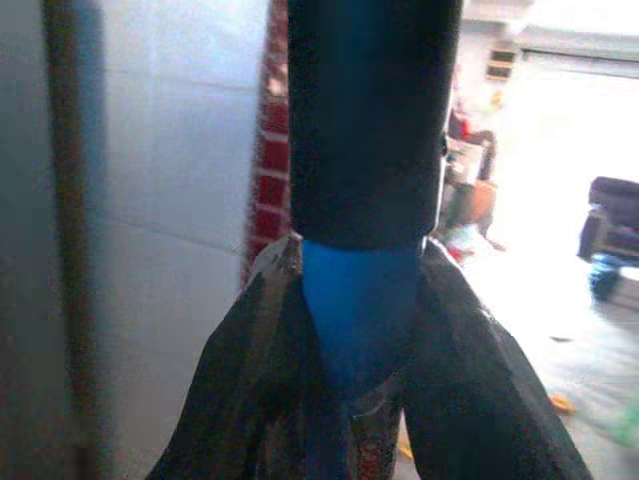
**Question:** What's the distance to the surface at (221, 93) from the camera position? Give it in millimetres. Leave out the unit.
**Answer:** 524

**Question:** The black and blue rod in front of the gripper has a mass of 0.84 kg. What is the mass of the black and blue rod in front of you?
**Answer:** The black and blue rod has a mass of 0.84 kg.

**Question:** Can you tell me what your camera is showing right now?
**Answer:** A black and blue pole-like object stands upright between dark gripper fingers, with a pale tiled wall on the left and a bright, cluttered room on the right.

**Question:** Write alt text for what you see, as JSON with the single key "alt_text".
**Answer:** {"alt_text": "Close view of a black and blue upright rod between dark gripper fingers, with a pale wall and a bright, cluttered room behind."}

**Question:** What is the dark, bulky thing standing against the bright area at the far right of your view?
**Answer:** Possibly a dark chair

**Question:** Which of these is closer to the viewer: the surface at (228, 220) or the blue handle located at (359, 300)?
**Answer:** blue handle located at (359, 300)

